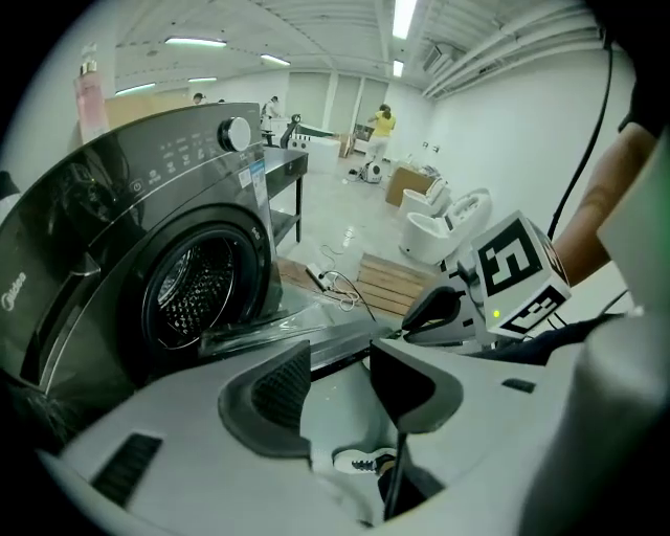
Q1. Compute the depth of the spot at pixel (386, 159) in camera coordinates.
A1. In camera coordinates, the spot at pixel (386, 159) has a depth of 4.20 m.

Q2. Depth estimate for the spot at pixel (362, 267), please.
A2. Measured from the camera, the spot at pixel (362, 267) is 1.36 m away.

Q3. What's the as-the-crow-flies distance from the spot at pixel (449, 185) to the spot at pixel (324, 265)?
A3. The distance of the spot at pixel (449, 185) from the spot at pixel (324, 265) is about 2.10 m.

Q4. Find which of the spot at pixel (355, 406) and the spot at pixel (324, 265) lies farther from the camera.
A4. Comparing the spot at pixel (324, 265) and the spot at pixel (355, 406), the more distant object is the spot at pixel (324, 265).

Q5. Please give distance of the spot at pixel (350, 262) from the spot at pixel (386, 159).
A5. As the crow flies, the spot at pixel (350, 262) to the spot at pixel (386, 159) is 4.45 m.

